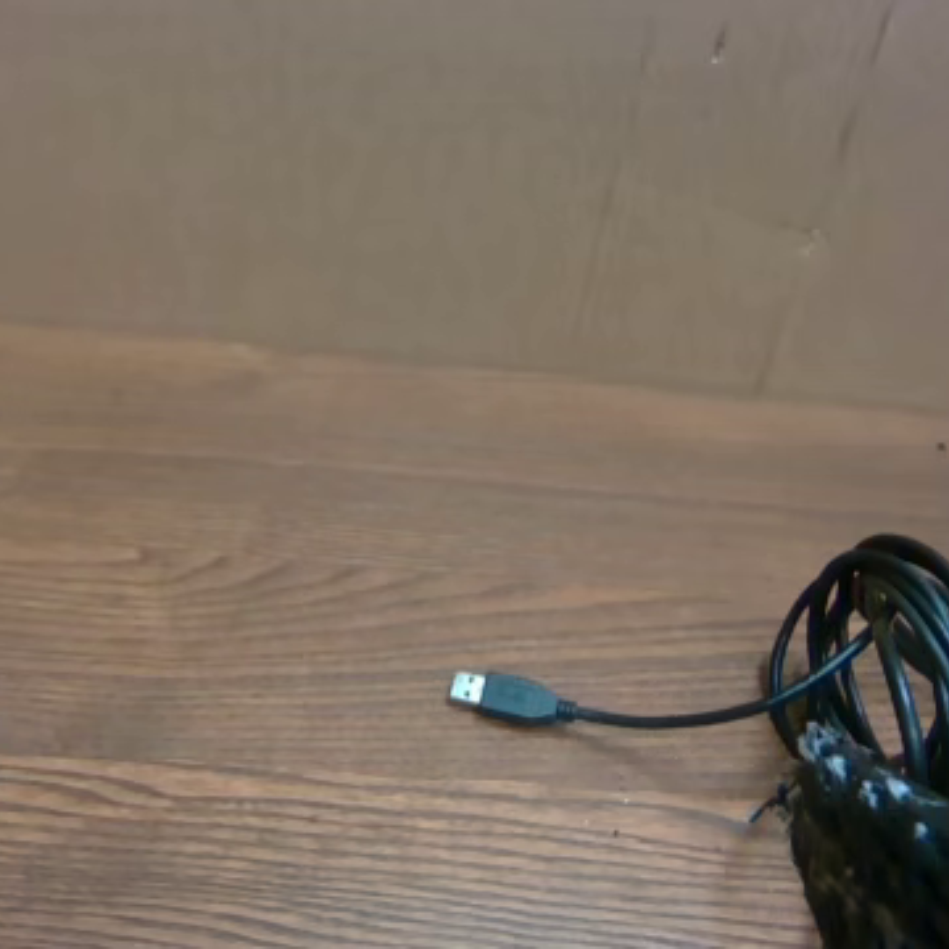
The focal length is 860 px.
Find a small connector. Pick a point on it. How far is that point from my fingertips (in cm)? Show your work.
Where the fingertips would meet: pixel (381, 780), depth ~ 9.5 cm
Small connector: pixel (512, 699), depth ~ 32.8 cm
Ahead = object depth - fingertip depth = 32.8 - 9.5 = 23.3 cm
Right of the fingertips ~ 4.8 cm
Down from the fingertips ~ 5.2 cm
Distance = sqrt(ahead**2 + right**2 + down**2) = sqrt(23.3**2 + 4.8**2 + 5.2**2) = 24.4 cm
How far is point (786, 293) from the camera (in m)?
0.604
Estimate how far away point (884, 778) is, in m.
0.081
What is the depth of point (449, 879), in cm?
26.9
